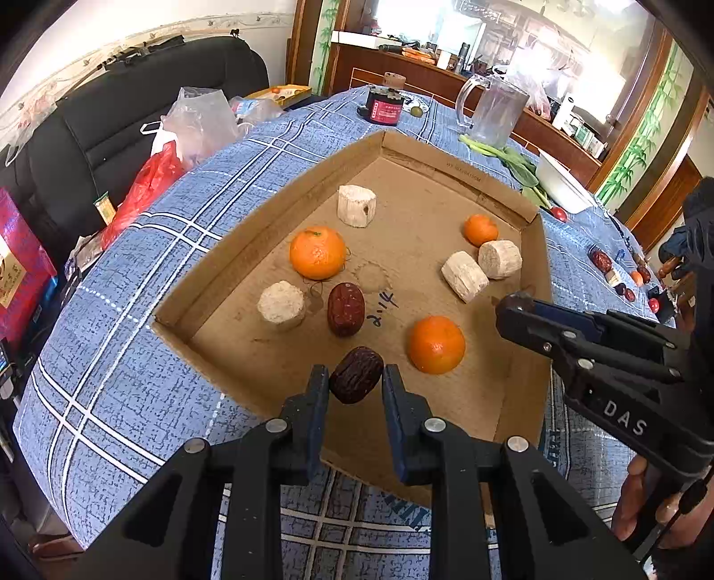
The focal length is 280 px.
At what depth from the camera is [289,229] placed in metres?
0.20

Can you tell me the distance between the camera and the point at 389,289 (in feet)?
0.61

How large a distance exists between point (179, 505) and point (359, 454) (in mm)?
102

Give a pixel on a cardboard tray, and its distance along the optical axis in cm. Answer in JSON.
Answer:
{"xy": [268, 231], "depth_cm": 17.7}

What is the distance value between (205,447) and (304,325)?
104 millimetres

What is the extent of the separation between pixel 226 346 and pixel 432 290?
0.14 metres

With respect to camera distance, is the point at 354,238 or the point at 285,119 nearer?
the point at 354,238

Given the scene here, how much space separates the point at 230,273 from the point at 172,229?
75 mm

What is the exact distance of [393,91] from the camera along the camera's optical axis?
0.33m

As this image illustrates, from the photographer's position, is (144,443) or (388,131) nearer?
(144,443)

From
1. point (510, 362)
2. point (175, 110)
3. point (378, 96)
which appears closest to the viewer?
point (510, 362)

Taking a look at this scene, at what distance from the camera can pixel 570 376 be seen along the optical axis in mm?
79

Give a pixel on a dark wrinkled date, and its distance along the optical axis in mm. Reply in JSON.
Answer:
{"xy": [356, 375], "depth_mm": 117}

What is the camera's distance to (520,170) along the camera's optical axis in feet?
1.22

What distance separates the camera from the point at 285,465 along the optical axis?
62 millimetres

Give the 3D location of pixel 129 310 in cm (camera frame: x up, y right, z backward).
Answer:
(-0.6, -14.6, -13.2)

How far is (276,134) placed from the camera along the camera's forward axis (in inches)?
11.00

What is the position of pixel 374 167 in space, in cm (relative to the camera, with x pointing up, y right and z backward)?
(14.9, 2.1, -28.0)

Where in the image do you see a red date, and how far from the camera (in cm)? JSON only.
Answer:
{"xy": [346, 308], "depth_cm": 15.2}

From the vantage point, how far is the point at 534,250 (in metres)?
0.23
